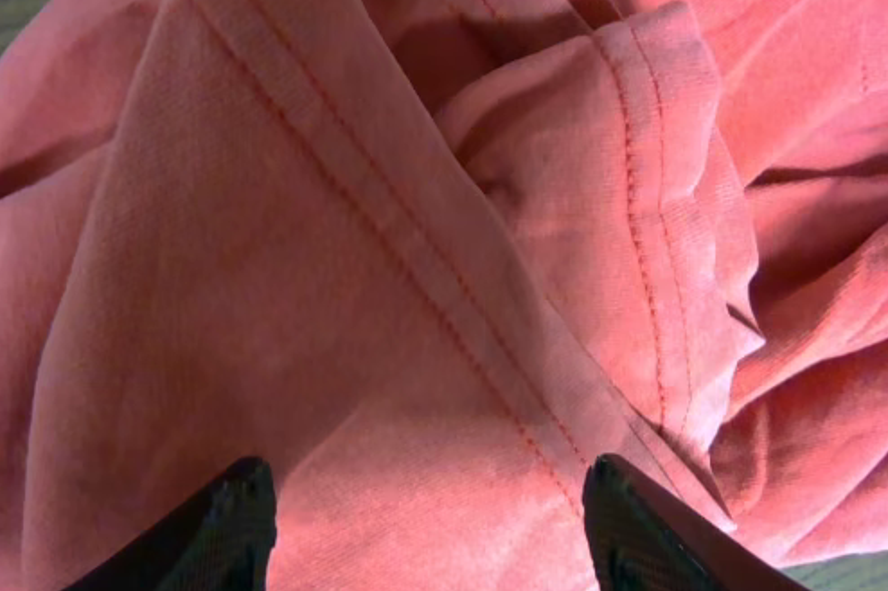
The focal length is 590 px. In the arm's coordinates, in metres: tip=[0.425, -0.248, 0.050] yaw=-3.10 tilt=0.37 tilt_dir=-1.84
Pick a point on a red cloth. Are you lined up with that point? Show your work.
Red cloth: pixel (353, 212)
Going straight down, the gripper lands at: (419, 457)
Error right in the picture ~ -0.012 m
Error up in the picture ~ 0.044 m
Picture right, in the arm's axes = (cos(yaw), sin(yaw)) = (cos(-3.10), sin(-3.10)) = (-0.999, -0.042)
Picture up, in the arm's axes = (-sin(yaw), cos(yaw)) = (0.042, -0.999)
Move = error right * picture right + error up * picture up = -0.012 * (-0.999, -0.042) + 0.044 * (0.042, -0.999) = (0.014, -0.043) m
New position = tip + move = (0.425, -0.248) + (0.014, -0.043) = (0.439, -0.291) m
Distance to move = sqrt(0.014**2 + (-0.043)**2) = 0.045 m
Lined up (within 0.02 m)? 0.045 >= 0.02, so no
